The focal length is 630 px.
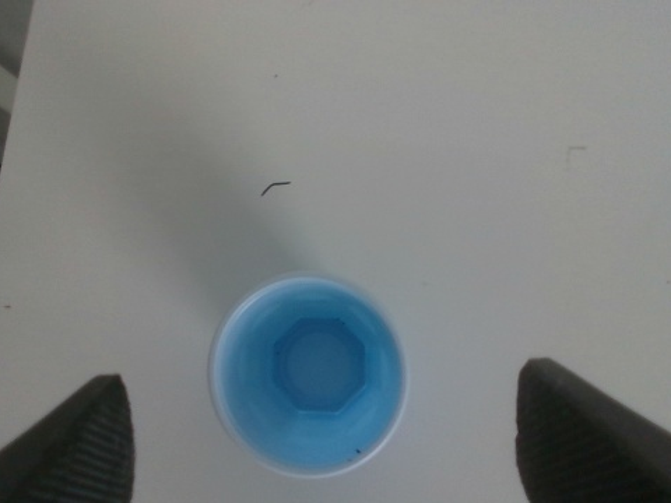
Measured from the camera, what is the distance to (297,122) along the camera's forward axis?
1.097 ft

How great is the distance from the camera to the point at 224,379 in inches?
9.22

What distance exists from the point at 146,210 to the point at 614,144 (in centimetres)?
24.1

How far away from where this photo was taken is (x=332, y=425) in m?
0.283

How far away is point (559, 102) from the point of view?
1.088ft

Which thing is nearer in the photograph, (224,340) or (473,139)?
(224,340)

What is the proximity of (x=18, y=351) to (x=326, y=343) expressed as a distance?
156 millimetres

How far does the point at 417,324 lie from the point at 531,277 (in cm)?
6.1

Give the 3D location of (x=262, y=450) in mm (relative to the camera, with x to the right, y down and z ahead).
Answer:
(-26, 71, 226)

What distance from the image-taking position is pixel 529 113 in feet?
1.086

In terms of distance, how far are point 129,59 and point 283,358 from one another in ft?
0.605

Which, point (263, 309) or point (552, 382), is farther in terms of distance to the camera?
point (263, 309)

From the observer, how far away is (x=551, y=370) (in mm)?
112

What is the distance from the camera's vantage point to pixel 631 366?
0.306m

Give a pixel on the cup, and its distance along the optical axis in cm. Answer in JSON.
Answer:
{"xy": [306, 370], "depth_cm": 30.7}

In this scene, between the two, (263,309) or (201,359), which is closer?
(263,309)

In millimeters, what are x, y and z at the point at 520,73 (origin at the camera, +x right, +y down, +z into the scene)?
(96, -93, 335)

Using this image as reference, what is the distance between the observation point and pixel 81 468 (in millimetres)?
93
